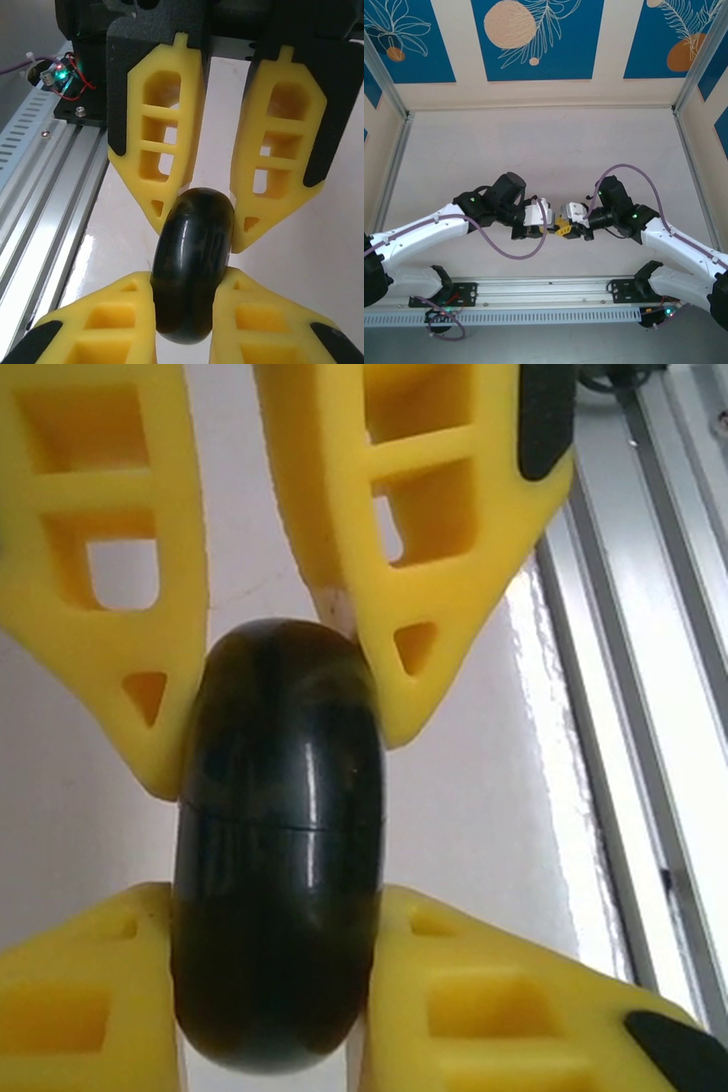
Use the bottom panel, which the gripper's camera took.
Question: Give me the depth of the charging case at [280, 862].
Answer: 7.0 cm

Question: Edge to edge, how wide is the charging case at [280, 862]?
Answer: 1.9 cm

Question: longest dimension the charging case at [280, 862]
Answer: 4.4 cm

